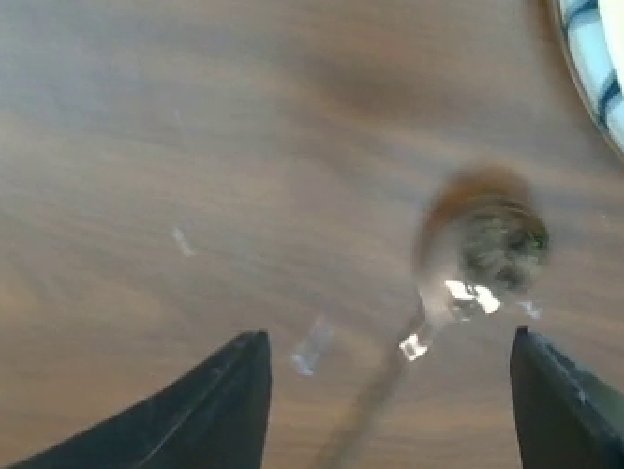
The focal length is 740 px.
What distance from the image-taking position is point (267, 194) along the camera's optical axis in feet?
0.844

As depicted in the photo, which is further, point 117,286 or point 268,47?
point 117,286

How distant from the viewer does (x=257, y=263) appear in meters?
0.267

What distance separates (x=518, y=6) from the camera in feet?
0.750

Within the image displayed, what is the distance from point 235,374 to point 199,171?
0.486ft

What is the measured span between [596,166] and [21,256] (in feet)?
0.669

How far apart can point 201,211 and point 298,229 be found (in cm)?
3.4

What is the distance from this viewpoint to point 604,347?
0.892 ft

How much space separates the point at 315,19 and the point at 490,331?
128mm

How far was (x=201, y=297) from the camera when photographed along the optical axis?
0.897 feet

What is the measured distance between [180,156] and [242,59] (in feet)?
0.129

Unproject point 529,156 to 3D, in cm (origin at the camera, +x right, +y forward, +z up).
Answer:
(7.4, 24.6, 2.7)

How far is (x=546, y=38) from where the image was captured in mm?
232

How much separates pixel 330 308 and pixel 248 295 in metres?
0.030

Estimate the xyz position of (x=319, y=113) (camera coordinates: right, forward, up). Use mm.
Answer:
(3, 246, 40)

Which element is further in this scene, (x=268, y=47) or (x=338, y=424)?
(x=338, y=424)

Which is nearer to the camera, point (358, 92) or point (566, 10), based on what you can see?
point (566, 10)

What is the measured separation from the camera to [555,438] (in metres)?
0.104

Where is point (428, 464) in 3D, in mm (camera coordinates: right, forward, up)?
(48, 296, -94)

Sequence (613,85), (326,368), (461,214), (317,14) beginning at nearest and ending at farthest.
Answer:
(613,85), (317,14), (461,214), (326,368)

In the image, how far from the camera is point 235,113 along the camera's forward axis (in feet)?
0.812

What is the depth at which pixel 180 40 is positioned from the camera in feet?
0.788

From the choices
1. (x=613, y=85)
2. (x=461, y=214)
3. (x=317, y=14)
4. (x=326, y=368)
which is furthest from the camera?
(x=326, y=368)
